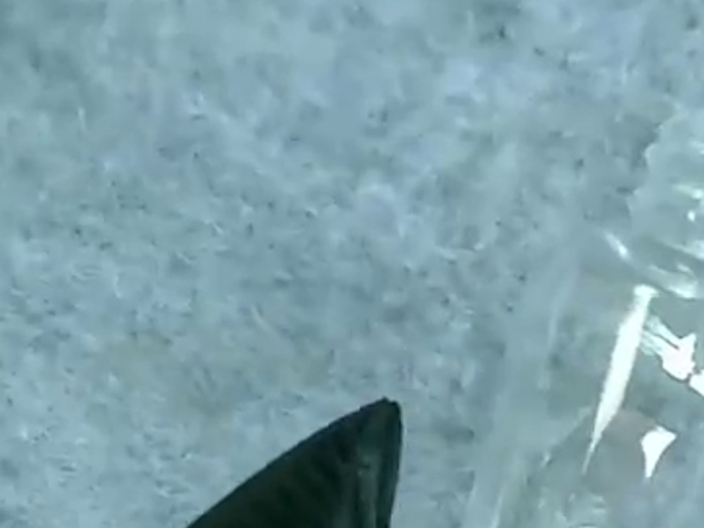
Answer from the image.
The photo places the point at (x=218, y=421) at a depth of 0.18 m.
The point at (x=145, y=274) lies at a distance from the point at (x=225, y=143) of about 0.03 m.
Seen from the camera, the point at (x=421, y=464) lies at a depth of 0.17 m.
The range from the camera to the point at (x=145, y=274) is 0.17 m.
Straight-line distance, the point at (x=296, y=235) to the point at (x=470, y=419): 0.05 m.
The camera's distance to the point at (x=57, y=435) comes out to 0.19 m.
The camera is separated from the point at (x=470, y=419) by 0.16 m.
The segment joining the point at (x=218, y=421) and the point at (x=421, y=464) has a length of 0.04 m.
